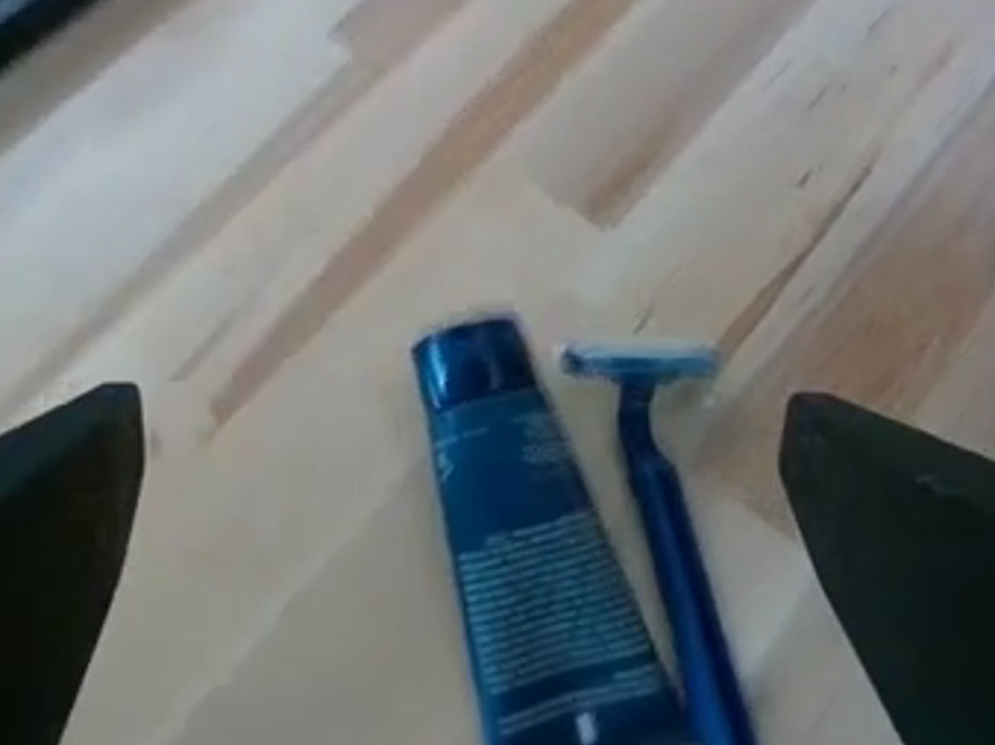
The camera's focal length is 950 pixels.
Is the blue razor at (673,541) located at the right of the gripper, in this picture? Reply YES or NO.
YES.
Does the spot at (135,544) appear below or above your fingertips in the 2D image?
The spot at (135,544) appears below the fingertips in the 2D image.
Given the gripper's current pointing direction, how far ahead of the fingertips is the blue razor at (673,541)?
0.093 meters.
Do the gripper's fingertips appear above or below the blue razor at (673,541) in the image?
The gripper's fingertips appear above the blue razor at (673,541) in the image.
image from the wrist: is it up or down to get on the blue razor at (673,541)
Shift down.
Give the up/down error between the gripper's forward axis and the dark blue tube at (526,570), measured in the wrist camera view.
Just 0.076 meters down.
